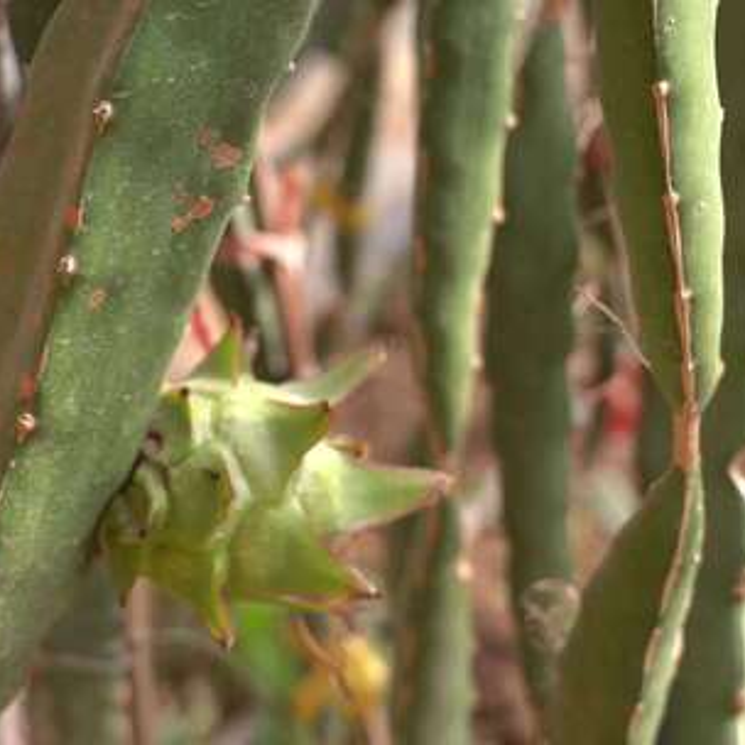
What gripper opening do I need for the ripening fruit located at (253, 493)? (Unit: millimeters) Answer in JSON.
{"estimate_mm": 96}
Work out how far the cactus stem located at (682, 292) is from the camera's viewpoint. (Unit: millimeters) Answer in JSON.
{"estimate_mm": 897}
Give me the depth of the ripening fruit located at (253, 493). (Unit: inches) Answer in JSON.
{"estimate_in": 39.5}
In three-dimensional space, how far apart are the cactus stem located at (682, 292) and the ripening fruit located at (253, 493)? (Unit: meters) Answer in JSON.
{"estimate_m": 0.192}
